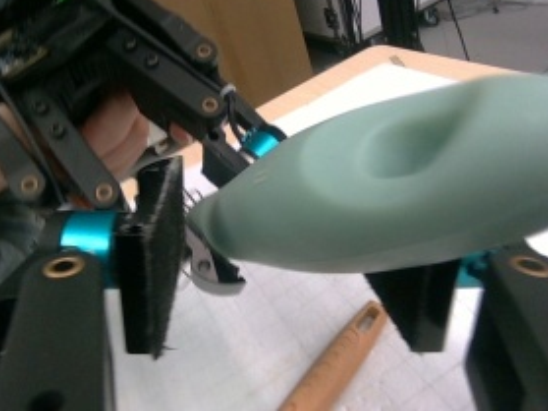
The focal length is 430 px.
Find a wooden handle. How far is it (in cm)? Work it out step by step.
Location: (328, 378)
Edges: (324, 352), (353, 375)
Apparent size = sqrt((353 - 324)^2 + (375 - 352)^2) = 37 px
True size ≈ 2.1 cm
Distance = focal length * true size / apparent size = 430 * 2.1 / 37 = 24.4 cm
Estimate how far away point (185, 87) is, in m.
0.146
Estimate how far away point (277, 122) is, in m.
0.586
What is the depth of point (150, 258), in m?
0.076
